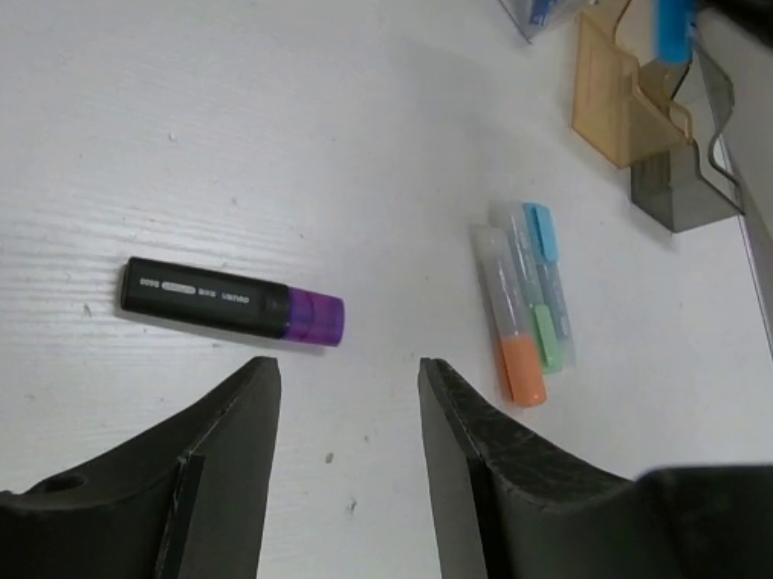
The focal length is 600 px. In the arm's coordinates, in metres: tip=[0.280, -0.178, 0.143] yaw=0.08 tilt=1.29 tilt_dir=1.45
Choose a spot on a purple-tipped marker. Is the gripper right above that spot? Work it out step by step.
Purple-tipped marker: at (194, 295)
Where the gripper would land: (171, 429)
Offset right in the image ≈ -0.001 m
Offset up in the image ≈ 0.056 m
Image right, in the arm's axes = (cos(yaw), sin(yaw)) = (cos(0.08), sin(0.08)) = (0.997, 0.080)
Image up, in the arm's axes = (-sin(yaw), cos(yaw)) = (-0.080, 0.997)
Move = offset right * image right + offset up * image up = -0.001 * (0.997, 0.080) + 0.056 * (-0.080, 0.997) = (-0.005, 0.056) m
Target = tip + move = (0.280, -0.178) + (-0.005, 0.056) = (0.275, -0.122) m
Distance to move = sqrt((-0.005)^2 + 0.056^2) = 0.056 m
Lined up (within 0.02 m)? 0.056 >= 0.02, so no
